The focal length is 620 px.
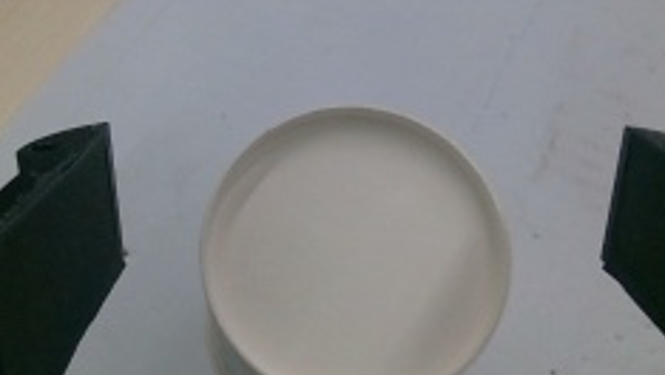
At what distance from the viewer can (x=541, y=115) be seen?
0.328m

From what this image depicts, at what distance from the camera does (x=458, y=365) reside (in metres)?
0.101

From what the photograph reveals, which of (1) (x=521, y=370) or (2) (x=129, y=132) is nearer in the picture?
(1) (x=521, y=370)

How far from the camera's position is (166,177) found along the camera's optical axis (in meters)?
0.302

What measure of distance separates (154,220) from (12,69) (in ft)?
0.430

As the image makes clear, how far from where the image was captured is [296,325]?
10.2 centimetres

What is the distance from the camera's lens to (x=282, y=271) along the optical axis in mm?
105

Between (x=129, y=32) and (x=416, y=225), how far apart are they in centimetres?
26.9

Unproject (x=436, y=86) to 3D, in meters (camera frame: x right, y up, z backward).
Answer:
(0.055, 0.054, -0.329)

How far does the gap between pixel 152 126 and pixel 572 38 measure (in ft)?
0.771

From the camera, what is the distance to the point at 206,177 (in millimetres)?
303

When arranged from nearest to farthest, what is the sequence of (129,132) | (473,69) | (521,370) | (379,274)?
(379,274) < (521,370) < (129,132) < (473,69)

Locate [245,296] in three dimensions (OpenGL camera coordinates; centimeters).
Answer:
(-1.4, -1.8, -10.3)

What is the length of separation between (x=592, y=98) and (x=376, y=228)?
10.48 inches

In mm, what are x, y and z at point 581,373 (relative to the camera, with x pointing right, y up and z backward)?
(111, -83, -285)

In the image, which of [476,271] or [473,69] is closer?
[476,271]

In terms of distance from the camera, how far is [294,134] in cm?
11.4

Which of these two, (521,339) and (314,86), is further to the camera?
(314,86)

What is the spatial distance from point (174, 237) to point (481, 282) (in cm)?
21.1

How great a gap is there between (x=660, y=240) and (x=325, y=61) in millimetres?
252

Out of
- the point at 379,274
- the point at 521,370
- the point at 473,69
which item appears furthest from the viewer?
the point at 473,69

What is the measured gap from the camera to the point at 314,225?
108 millimetres

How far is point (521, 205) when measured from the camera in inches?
12.21
